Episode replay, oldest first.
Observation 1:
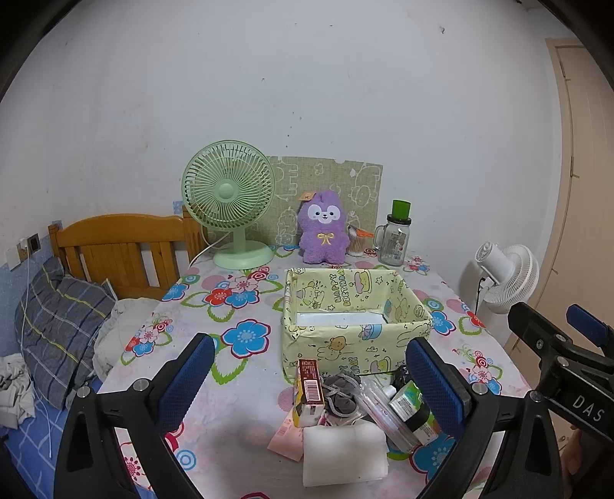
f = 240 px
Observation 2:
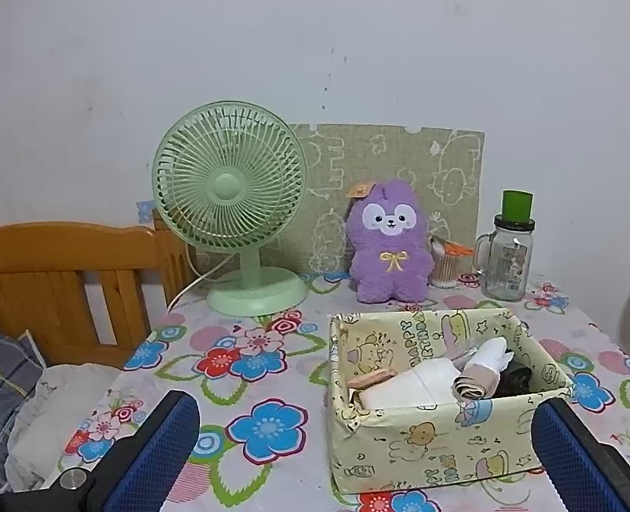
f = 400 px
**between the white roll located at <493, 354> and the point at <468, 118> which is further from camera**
point at <468, 118>

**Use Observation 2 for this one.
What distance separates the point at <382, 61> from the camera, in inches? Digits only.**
25.9

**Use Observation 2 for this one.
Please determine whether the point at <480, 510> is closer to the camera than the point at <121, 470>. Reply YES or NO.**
NO

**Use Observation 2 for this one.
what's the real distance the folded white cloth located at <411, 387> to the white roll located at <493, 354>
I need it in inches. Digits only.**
3.2

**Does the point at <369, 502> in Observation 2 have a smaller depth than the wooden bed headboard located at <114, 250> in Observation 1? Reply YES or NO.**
YES

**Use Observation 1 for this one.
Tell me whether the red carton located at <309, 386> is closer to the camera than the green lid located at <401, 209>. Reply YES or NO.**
YES

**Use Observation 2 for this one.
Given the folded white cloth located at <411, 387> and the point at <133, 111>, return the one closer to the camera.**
folded white cloth located at <411, 387>

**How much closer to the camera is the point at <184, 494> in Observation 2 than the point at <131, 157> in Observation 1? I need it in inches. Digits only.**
11.5

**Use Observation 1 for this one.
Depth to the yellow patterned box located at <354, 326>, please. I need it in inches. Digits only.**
10.4

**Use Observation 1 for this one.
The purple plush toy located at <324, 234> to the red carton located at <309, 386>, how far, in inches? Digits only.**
17.9

